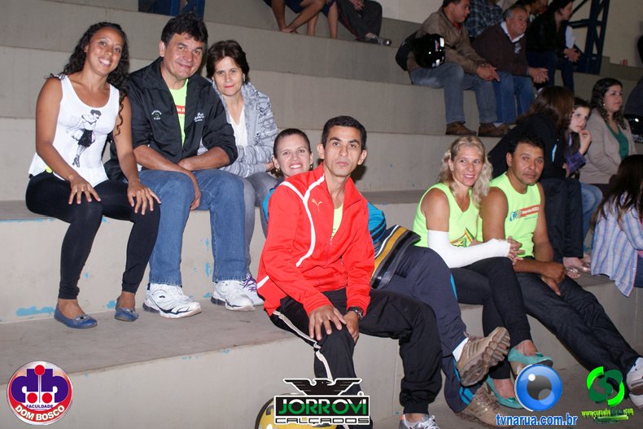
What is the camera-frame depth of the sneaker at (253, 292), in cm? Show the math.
Opposite edges: (247, 273), (259, 306)
Physical size parallel to the image plane ≈ 15.9 cm
Size in the image = √((259 - 247)² + (306 - 273)²) = 35 px
Focal length ≈ 800 px
Depth = focal length · physical size / size in the image = 800 · 15.9 / 35 = 363.4 cm
